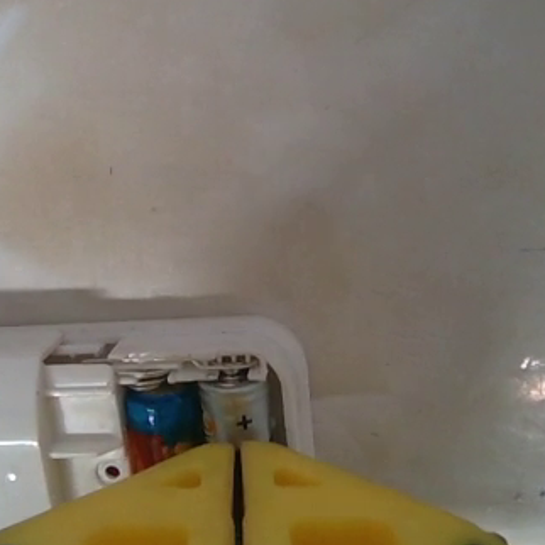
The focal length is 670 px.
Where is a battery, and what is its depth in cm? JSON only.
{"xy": [232, 400], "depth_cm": 9.3}
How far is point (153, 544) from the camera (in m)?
0.071
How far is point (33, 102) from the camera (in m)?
0.098
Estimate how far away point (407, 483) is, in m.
0.102
